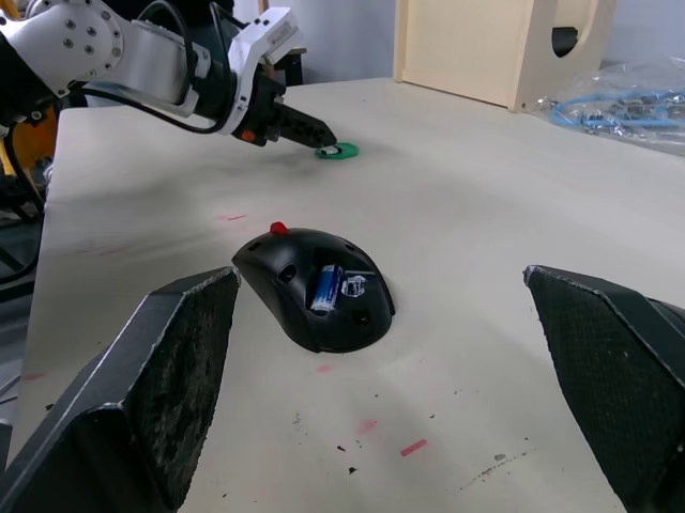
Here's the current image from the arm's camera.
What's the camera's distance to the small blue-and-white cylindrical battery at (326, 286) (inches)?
8.4 in
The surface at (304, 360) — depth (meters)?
0.198 m
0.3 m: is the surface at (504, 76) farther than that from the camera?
Yes
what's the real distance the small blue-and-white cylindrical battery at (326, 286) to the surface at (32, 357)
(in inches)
5.8 in
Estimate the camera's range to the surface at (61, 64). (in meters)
0.278 m
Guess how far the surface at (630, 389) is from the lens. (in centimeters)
6.6 cm
